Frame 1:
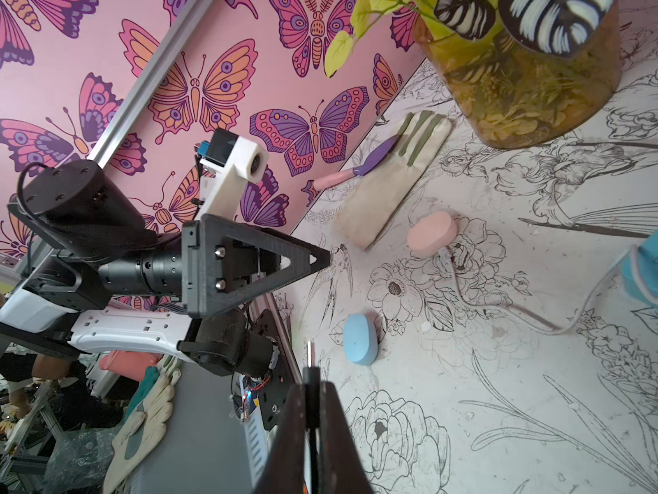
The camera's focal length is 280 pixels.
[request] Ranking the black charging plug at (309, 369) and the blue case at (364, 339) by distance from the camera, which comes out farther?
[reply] the blue case
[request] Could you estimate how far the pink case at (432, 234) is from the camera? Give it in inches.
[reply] about 13.8 inches
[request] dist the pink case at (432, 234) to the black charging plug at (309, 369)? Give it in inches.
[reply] about 11.5 inches
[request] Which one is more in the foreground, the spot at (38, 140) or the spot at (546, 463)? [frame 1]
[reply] the spot at (546, 463)
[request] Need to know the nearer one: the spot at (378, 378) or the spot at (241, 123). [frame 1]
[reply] the spot at (378, 378)
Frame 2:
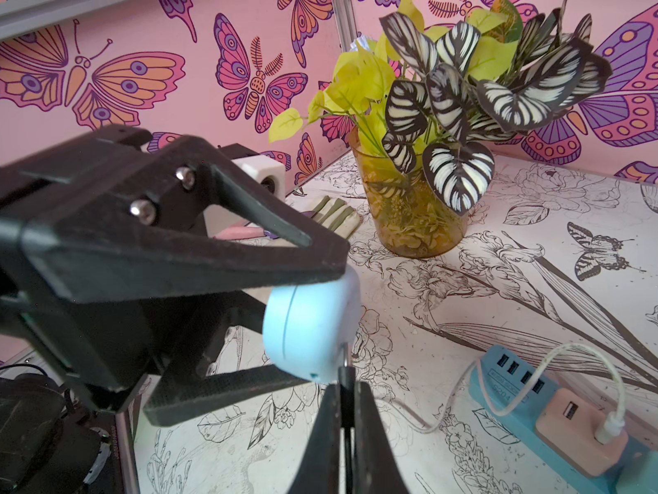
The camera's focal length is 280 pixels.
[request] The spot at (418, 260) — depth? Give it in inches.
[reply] about 16.0 inches
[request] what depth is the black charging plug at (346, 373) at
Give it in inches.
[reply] about 3.7 inches
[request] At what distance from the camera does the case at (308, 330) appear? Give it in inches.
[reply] about 3.5 inches
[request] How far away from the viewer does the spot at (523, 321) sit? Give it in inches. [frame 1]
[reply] about 9.8 inches
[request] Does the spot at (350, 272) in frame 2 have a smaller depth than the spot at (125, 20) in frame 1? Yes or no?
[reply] yes
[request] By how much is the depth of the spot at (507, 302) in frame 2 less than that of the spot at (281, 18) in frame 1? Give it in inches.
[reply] 9.1 inches
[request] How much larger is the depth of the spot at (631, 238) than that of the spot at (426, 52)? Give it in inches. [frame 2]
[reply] about 4.2 inches
